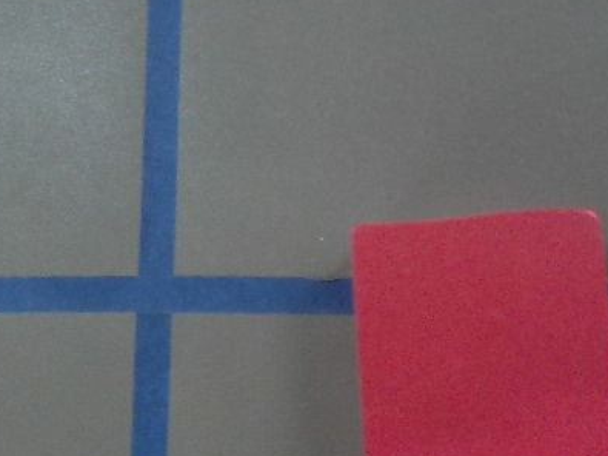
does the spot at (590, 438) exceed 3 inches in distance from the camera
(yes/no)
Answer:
yes
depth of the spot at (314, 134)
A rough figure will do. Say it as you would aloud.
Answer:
eight inches
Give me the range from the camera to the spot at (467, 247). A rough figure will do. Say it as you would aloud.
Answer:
six inches
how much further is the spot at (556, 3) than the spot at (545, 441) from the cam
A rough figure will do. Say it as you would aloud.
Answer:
two inches
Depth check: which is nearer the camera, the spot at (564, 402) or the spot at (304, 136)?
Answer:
the spot at (564, 402)
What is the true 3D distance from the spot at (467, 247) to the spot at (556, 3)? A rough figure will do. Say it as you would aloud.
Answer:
four inches
